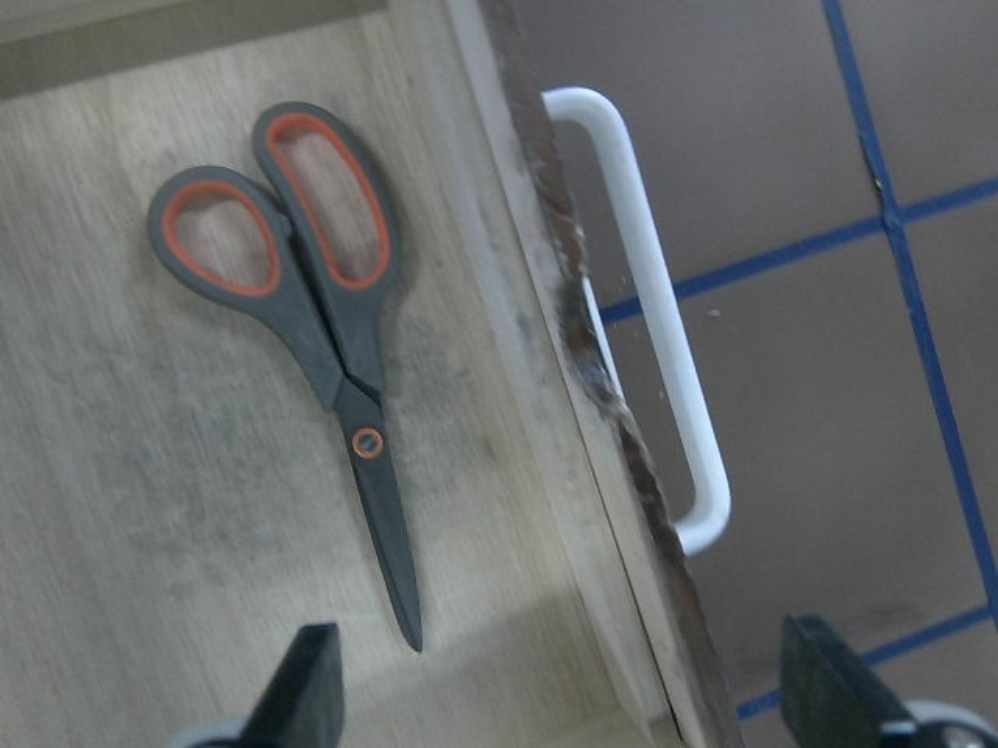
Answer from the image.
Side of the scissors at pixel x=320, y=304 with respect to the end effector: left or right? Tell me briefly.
Left, judging by the image.
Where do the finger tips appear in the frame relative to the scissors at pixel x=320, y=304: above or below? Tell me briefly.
The finger tips appear below the scissors at pixel x=320, y=304 in the frame.
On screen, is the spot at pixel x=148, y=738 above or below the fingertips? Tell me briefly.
In the picture, the spot at pixel x=148, y=738 is below the fingertips.
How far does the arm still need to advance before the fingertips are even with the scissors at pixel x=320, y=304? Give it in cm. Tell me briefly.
10.2 centimeters in the pointing direction.
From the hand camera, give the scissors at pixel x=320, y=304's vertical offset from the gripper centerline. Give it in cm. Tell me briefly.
Looks like 7.3 centimeters up.
